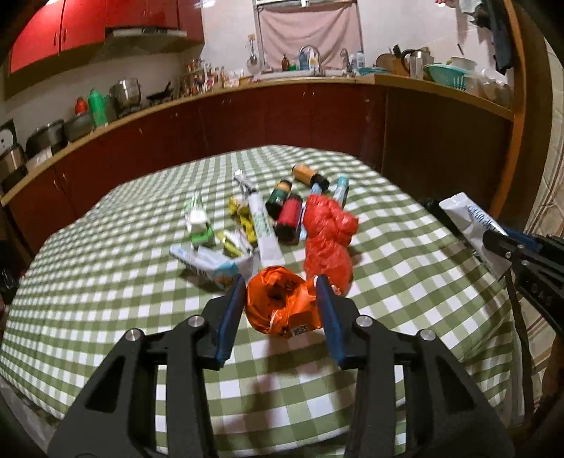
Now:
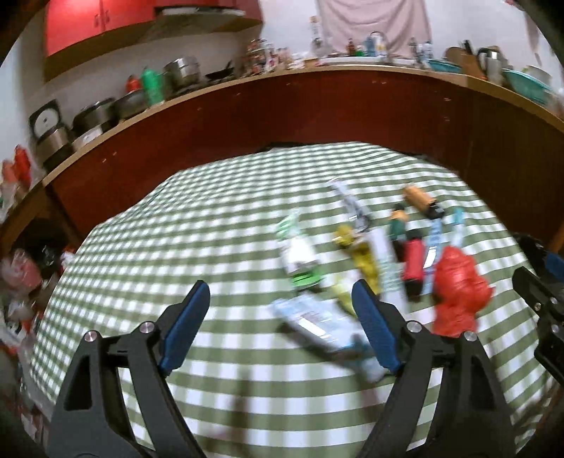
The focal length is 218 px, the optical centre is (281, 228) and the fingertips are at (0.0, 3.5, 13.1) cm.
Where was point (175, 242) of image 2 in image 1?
[112, 234]
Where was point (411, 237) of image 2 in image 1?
[288, 198]
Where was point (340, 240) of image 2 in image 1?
[230, 208]
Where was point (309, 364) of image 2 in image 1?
[201, 295]
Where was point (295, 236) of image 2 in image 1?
[195, 209]
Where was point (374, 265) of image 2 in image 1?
[252, 220]
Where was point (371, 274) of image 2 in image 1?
[250, 228]
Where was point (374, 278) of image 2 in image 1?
[252, 230]
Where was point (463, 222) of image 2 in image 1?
[347, 185]
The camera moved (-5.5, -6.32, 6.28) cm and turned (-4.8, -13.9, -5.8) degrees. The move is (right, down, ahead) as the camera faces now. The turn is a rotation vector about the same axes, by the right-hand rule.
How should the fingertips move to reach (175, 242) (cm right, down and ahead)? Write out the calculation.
In image 1: (112, 234)
Lens distortion: too large to triangulate
Estimated depth ≈ 28.9 cm
Right of the camera ≈ -15.4 cm
Down from the camera ≈ 2.0 cm
Offset = (right, down, depth) − fingertips = (-15.4, 2.0, 28.9) − (0.0, 3.5, 13.1) = (-15.4, -1.5, 15.8) cm
If I closed now, would that point be between the fingertips? no
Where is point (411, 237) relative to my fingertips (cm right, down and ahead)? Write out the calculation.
In image 1: (288, 198)
Lens distortion: too large to triangulate
Estimated depth ≈ 19.2 cm
Right of the camera ≈ 13.2 cm
Down from the camera ≈ 0.9 cm
Offset = (right, down, depth) − fingertips = (13.2, 0.9, 19.2) − (0.0, 3.5, 13.1) = (13.2, -2.6, 6.1) cm
If I closed now, would that point be between the fingertips? no
